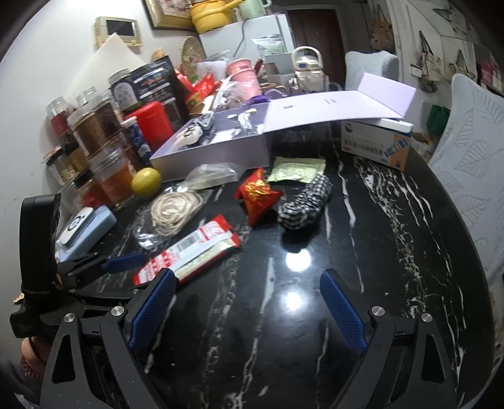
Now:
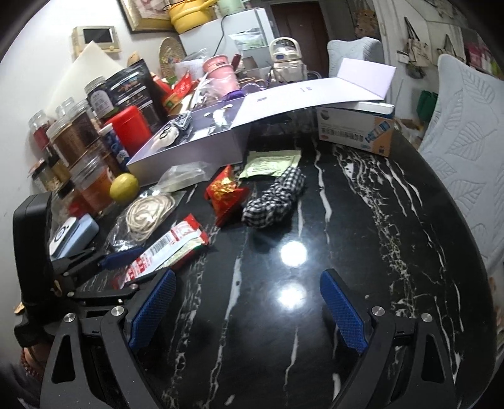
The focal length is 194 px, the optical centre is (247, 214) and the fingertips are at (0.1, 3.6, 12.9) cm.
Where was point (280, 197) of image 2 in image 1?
[312, 202]
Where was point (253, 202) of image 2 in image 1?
[288, 204]
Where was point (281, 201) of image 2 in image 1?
[313, 206]
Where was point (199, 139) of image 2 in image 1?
[228, 140]
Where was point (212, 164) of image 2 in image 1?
[240, 166]
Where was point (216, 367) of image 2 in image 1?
[250, 359]
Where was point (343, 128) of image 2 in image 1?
[364, 141]
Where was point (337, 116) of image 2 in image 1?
[360, 130]
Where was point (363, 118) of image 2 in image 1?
[383, 134]
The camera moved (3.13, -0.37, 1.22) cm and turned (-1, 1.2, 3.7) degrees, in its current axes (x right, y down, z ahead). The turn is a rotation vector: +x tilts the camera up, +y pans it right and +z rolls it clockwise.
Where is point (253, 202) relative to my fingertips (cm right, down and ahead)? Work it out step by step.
Match in image 1: (288, 204)
Lens distortion: small
With the camera's turn undone = (288, 204) rotated by (1, -1.2, -3.7) degrees = (283, 198)
Shift in x = 283 - 253 = 30 px
Pixels from centre = 283 - 247 = 36 px
Depth = (focal length × move right - pixels from centre × move ahead) / shift = (194 × 3.13 - 36 × 1.22) / 30 = (607.22 - 43.92) / 30 = 563.3 / 30 = 18.8 cm
Right of the camera = (x - centre x) × depth / focal length = (253 - 247) × 18.8 / 194 = 0.6 cm
Down from the camera = (y - centre y) × depth / focal length = (202 - 214) × 18.8 / 194 = -1.2 cm
From the fingertips = (right, down, depth) - fingertips = (0.6, -1.2, 18.8) - (0.1, 3.6, 12.9) = (0.5, -4.8, 5.9) cm
Between the fingers? no
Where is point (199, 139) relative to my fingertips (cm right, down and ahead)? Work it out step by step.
Match in image 1: (228, 140)
Lens distortion: too large to triangulate
Estimated depth ≈ 26.9 cm
Right of the camera ≈ -7.3 cm
Down from the camera ≈ -11.3 cm
From the fingertips = (right, down, depth) - fingertips = (-7.3, -11.3, 26.9) - (0.1, 3.6, 12.9) = (-7.4, -14.9, 14.0) cm
Between the fingers? no
